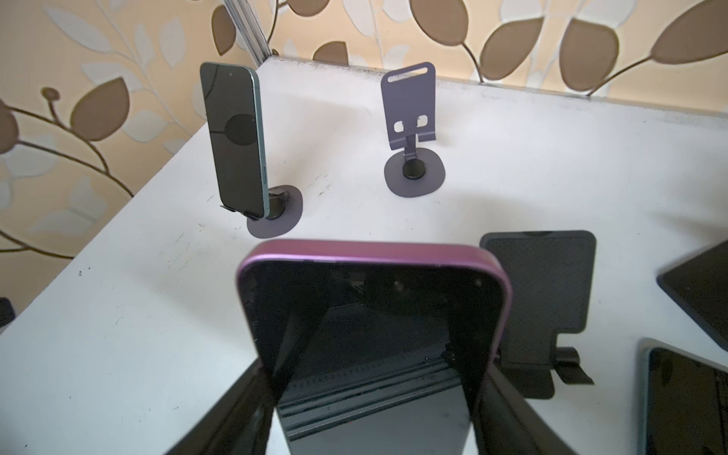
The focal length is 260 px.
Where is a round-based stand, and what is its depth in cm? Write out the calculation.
Location: (405, 187)
Endpoints: (385, 179), (443, 166)
Size in the image = √((443 − 385)² + (179 − 166)²) = 59 px
Actual size ≈ 8.2 cm
Depth = focal length × actual size / size in the image = 260 × 8.2 / 59 = 36.1 cm
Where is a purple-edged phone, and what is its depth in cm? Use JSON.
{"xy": [377, 323], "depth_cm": 7.0}
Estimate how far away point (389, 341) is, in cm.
7.3
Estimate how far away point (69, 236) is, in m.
0.430
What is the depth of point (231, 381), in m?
0.267
